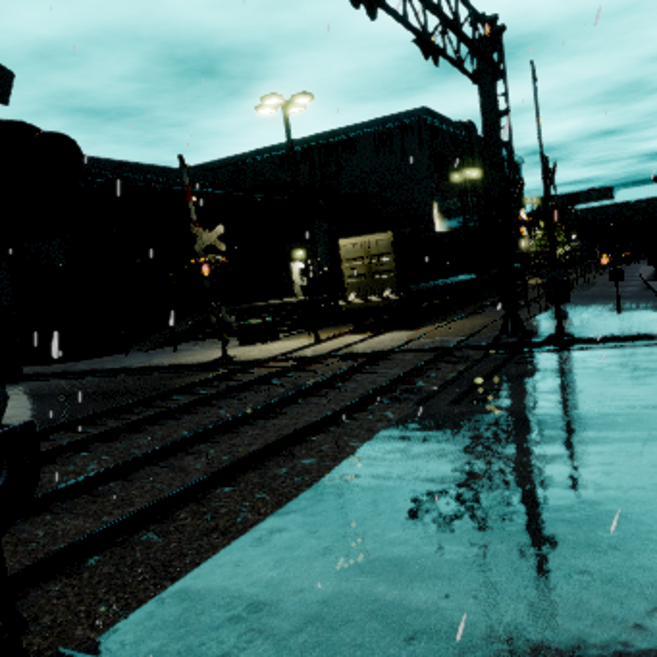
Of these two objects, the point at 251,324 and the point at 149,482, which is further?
the point at 251,324

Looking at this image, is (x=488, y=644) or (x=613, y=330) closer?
(x=488, y=644)

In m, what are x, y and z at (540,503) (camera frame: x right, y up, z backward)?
(2.42, -2.01, -6.85)

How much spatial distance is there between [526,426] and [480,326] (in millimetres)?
12770

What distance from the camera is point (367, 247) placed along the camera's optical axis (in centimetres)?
2676

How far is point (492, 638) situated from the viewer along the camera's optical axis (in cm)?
452

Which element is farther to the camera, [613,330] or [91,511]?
[613,330]

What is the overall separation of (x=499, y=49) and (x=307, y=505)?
15.9m

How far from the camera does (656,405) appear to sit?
33.4ft

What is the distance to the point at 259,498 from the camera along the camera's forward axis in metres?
8.16

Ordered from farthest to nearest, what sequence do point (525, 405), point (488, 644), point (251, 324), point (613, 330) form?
1. point (251, 324)
2. point (613, 330)
3. point (525, 405)
4. point (488, 644)

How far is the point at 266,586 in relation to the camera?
585 cm

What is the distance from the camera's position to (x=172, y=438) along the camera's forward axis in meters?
12.8

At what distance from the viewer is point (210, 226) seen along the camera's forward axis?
4331 centimetres

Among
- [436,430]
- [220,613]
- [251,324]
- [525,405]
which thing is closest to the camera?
[220,613]

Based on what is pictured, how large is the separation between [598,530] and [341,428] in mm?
5711

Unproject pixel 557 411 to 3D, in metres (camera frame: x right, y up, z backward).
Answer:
(4.06, -1.49, -10.67)

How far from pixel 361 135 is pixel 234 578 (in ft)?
178

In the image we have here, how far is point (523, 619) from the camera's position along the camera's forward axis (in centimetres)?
470

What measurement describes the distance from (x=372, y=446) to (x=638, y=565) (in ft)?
17.3

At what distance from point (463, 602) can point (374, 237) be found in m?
22.3

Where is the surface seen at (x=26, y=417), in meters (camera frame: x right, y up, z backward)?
(-8.74, -2.62, -18.12)

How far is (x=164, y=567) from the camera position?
6.44 metres
